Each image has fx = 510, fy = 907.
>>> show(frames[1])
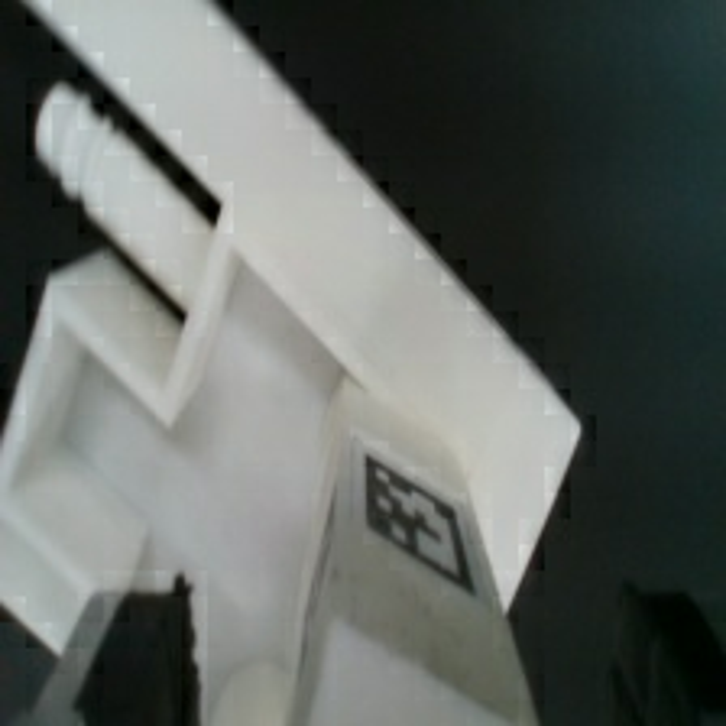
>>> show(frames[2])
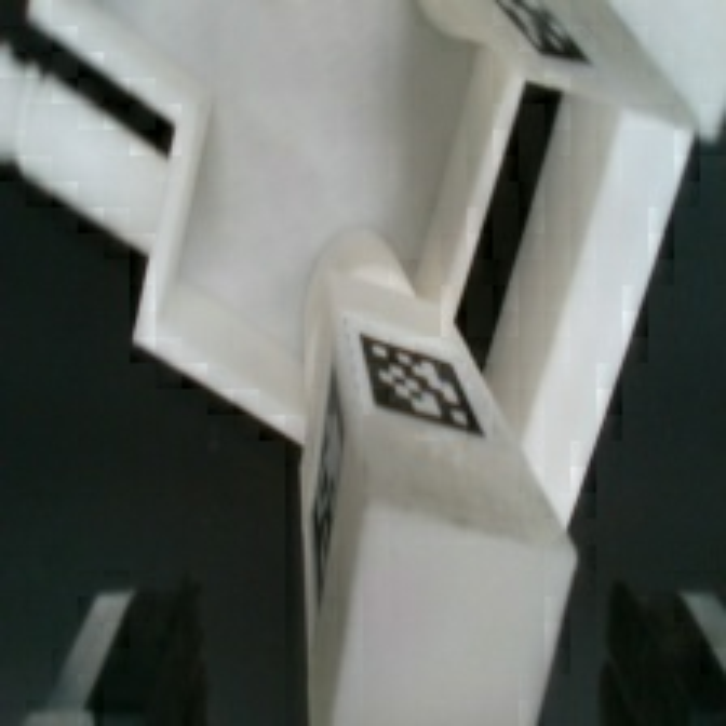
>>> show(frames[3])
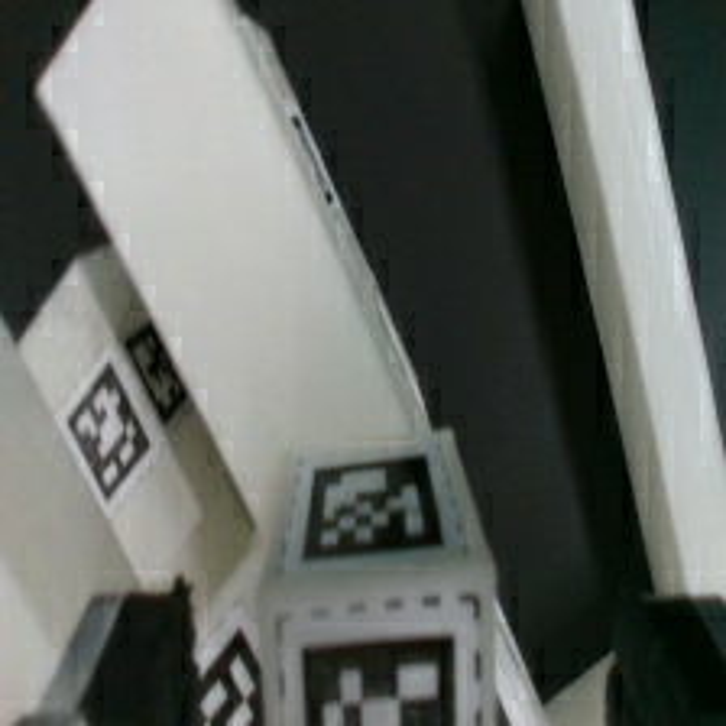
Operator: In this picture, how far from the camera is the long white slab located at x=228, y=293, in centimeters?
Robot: 9.3 cm
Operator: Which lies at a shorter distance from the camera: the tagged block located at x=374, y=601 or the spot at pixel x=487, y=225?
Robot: The tagged block located at x=374, y=601
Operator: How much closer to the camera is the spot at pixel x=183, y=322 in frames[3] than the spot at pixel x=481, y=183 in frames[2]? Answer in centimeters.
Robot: 3.7 cm
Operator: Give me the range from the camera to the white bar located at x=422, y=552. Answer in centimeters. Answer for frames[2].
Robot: 7.1 cm
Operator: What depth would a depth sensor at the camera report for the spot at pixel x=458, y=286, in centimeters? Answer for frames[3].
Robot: 19.7 cm
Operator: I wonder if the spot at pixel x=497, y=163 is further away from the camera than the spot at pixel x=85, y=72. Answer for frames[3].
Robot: Yes
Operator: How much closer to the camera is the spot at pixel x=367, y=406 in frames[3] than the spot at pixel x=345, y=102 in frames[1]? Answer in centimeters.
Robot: 5.1 cm
